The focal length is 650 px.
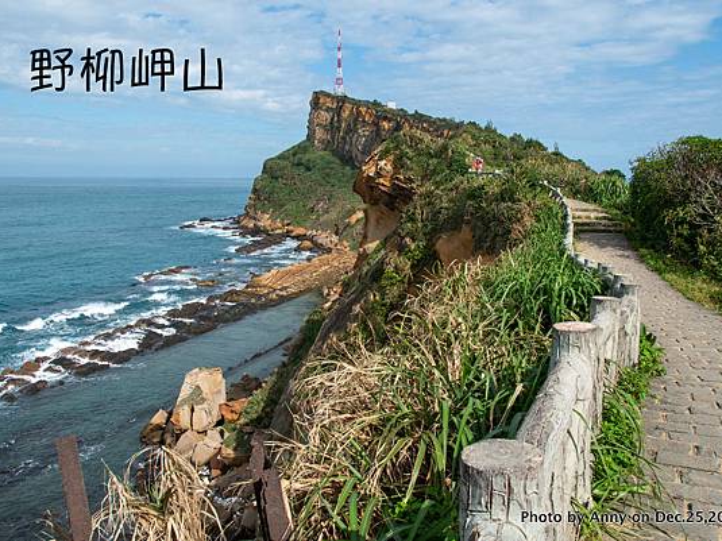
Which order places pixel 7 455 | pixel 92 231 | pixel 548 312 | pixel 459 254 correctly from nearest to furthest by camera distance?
1. pixel 548 312
2. pixel 459 254
3. pixel 7 455
4. pixel 92 231

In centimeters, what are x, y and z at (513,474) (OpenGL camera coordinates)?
(55, -73, -236)

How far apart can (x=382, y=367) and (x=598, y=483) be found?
1.86 m

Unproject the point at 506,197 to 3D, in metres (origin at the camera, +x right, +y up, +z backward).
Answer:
(3.45, 1.72, -15.49)

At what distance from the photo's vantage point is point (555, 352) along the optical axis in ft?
13.7

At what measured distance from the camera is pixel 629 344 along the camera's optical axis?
6516 mm

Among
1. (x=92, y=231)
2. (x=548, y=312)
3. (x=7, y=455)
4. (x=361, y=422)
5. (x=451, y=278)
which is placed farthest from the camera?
(x=92, y=231)

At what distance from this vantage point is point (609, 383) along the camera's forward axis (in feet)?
16.9

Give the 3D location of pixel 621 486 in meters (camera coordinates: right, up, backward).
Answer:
(1.64, -1.36, -4.13)

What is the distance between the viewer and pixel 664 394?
6064 mm

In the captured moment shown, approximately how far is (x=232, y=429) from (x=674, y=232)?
522 inches

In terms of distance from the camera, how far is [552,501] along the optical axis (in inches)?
106

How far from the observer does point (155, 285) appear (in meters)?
44.9

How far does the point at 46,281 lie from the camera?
148ft

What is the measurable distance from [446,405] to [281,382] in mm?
15480

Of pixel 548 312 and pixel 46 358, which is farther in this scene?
pixel 46 358

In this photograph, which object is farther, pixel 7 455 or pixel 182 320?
pixel 182 320

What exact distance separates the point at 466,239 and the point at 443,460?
41.0 feet

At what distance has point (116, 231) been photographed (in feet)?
255

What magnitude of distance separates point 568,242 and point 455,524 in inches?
345

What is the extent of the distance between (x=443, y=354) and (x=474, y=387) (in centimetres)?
86

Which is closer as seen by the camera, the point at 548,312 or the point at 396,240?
the point at 548,312

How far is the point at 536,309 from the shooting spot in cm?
682
